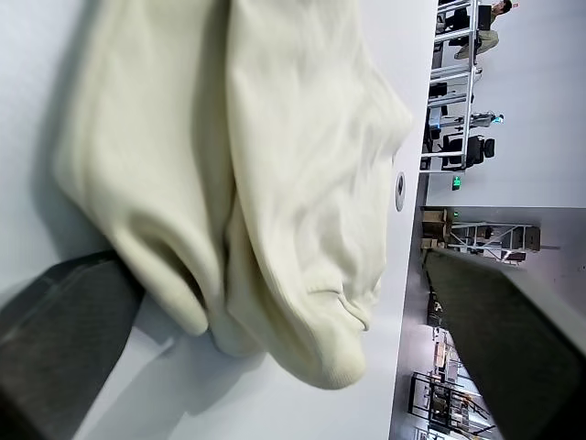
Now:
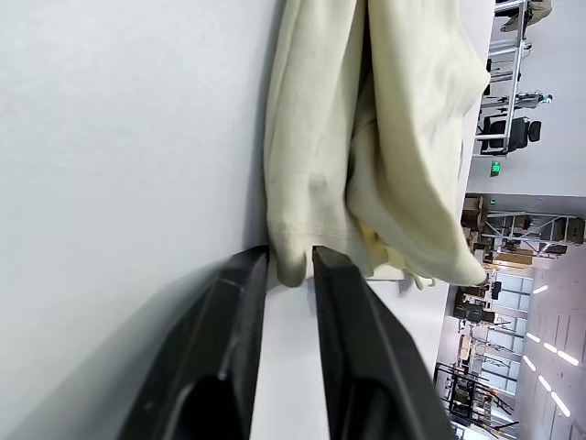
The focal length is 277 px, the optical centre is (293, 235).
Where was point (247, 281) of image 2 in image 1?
on the gripper
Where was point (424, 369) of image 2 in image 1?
on the gripper
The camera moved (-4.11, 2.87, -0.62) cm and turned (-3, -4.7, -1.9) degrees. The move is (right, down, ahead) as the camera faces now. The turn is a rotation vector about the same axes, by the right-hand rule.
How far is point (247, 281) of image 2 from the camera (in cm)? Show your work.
Match in image 1: it moves with the camera, so can't triangulate
Depth ≈ 7.6 cm
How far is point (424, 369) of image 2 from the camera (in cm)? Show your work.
Match in image 1: it moves with the camera, so can't triangulate
Depth ≈ 5.7 cm
